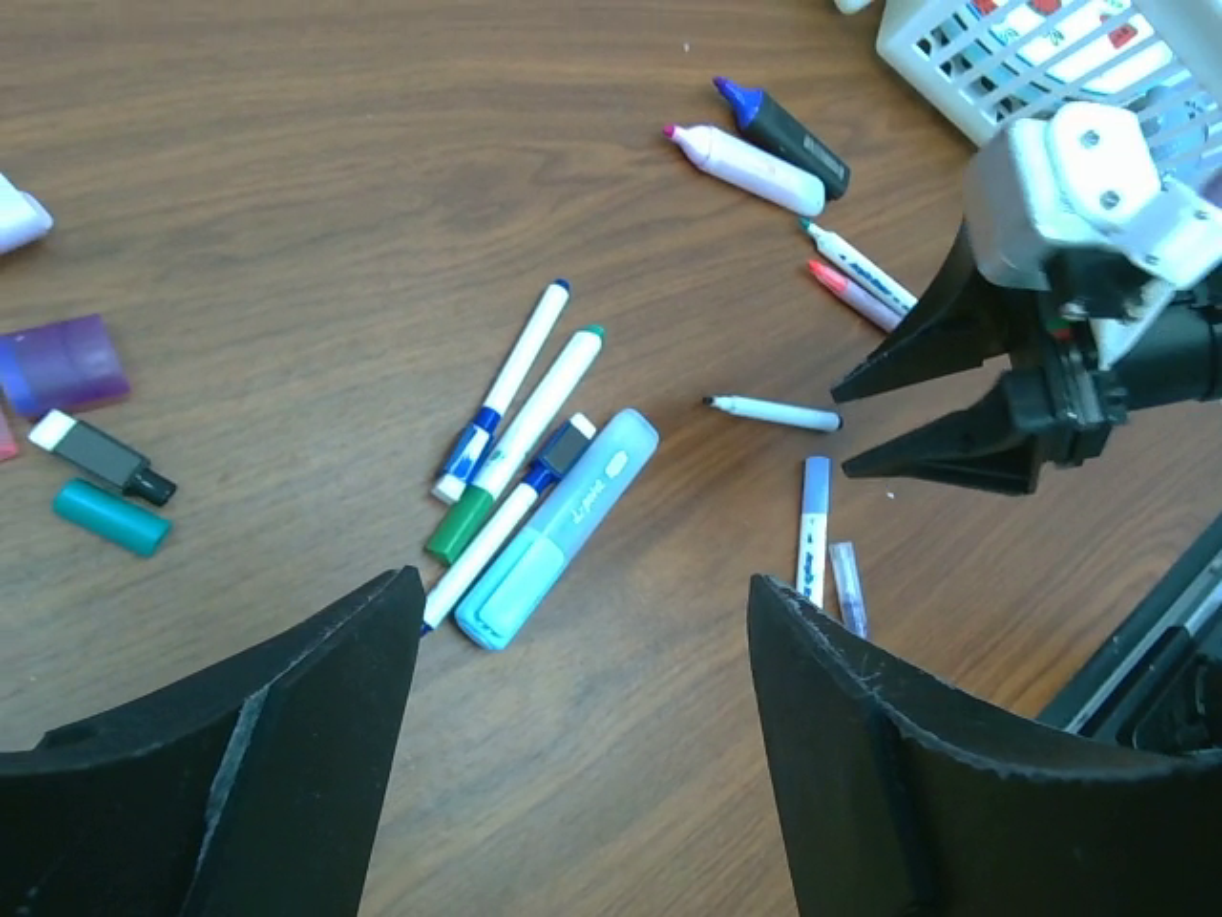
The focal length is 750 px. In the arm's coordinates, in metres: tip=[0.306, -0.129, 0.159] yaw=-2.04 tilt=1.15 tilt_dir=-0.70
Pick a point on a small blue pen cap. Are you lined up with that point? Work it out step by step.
Small blue pen cap: pixel (83, 505)
Going straight down, the gripper lands at: (413, 619)
Gap right in the picture: about -0.105 m
Gap up in the picture: about 0.031 m
Picture right, in the arm's axes = (cos(yaw), sin(yaw)) = (cos(-2.04), sin(-2.04)) = (-0.452, -0.892)
Picture up, in the arm's axes = (-sin(yaw), cos(yaw)) = (0.892, -0.452)
Move = gap right * picture right + gap up * picture up = -0.105 * (-0.452, -0.892) + 0.031 * (0.892, -0.452) = (0.075, 0.080) m
Goal = tip + move = (0.306, -0.129) + (0.075, 0.080) = (0.381, -0.049) m
Distance to move = sqrt(0.075^2 + 0.080^2) = 0.110 m
Lined up (within 0.02 m)? 0.110 >= 0.02, so no
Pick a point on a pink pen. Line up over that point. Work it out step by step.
Pink pen: pixel (718, 153)
Going straight down, the gripper lands at: (413, 619)
Gap right in the picture: about 0.134 m
Gap up in the picture: about 0.237 m
Picture right, in the arm's axes = (cos(yaw), sin(yaw)) = (cos(-2.04), sin(-2.04)) = (-0.452, -0.892)
Picture up, in the arm's axes = (-sin(yaw), cos(yaw)) = (0.892, -0.452)
Move = gap right * picture right + gap up * picture up = 0.134 * (-0.452, -0.892) + 0.237 * (0.892, -0.452) = (0.151, -0.227) m
Goal = tip + move = (0.306, -0.129) + (0.151, -0.227) = (0.457, -0.356) m
Distance to move = sqrt(0.151^2 + (-0.227)^2) = 0.273 m
Already lined up (within 0.02 m)? 0.273 >= 0.02, so no
